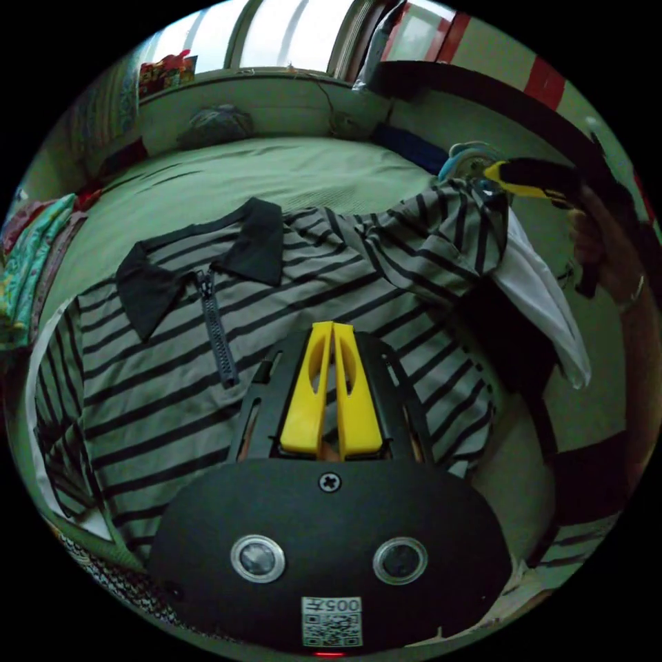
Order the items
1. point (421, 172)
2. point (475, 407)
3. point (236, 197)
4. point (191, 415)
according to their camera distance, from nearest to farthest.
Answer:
point (191, 415) < point (475, 407) < point (236, 197) < point (421, 172)

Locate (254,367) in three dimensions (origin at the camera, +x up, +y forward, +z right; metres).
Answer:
(-0.035, 0.206, -0.092)

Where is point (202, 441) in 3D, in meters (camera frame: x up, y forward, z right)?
(-0.116, 0.164, -0.146)

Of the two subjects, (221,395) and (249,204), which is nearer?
(221,395)

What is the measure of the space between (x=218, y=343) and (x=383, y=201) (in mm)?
543

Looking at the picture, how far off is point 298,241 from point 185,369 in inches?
10.29

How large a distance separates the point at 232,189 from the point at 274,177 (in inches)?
5.53

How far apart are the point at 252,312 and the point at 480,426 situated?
1.213 ft

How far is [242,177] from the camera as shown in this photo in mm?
417

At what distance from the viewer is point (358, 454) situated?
0.062 meters

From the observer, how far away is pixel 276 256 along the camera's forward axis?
27.3cm

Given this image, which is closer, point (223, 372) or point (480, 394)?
point (223, 372)

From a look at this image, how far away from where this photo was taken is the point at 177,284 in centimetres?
22.1

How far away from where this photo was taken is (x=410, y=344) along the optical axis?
0.858 feet

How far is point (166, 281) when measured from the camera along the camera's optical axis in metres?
0.217

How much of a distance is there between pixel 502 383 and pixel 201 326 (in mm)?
488

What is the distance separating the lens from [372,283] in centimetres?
28.7

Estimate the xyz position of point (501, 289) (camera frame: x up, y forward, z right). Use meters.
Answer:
(0.068, 0.213, 0.240)

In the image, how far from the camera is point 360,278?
285 mm

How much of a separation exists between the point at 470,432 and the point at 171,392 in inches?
15.90

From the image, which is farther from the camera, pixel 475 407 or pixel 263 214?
pixel 263 214

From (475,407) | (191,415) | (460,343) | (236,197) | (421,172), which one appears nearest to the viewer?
(191,415)

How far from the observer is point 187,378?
7.28 inches
